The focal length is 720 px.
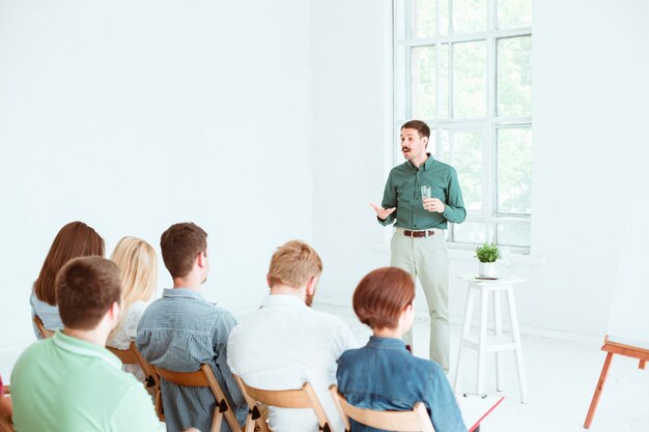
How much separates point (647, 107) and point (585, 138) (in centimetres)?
62

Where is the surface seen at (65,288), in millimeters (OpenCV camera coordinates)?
(-660, 185, 1841)

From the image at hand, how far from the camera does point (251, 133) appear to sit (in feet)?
23.6

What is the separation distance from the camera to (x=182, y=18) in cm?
652

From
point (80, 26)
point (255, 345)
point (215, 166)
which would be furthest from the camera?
point (215, 166)

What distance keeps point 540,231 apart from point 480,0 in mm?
2189

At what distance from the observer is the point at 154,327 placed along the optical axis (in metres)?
2.77

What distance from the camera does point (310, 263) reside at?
2.58 meters

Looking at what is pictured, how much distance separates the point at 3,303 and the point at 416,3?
4.60 meters

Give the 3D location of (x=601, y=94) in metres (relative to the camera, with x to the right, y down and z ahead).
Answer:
(2.21, -0.97, 5.76)

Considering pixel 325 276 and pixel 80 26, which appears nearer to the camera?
pixel 80 26

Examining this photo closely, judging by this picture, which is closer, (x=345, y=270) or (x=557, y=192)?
(x=557, y=192)

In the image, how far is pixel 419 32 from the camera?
7.08 meters

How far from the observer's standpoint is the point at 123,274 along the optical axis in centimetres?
298

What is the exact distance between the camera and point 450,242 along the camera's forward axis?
690cm

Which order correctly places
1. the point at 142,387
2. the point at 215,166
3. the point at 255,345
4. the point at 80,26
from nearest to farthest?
the point at 142,387 → the point at 255,345 → the point at 80,26 → the point at 215,166

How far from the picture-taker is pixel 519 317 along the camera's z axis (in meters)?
6.26

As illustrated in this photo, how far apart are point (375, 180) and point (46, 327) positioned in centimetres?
461

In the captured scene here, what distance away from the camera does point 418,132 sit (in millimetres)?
4875

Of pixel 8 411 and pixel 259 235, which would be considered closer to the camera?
pixel 8 411

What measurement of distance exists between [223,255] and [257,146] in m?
1.16

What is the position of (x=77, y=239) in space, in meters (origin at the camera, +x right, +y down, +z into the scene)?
(-1.01, 0.10, 2.94)

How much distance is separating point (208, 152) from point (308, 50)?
5.76ft
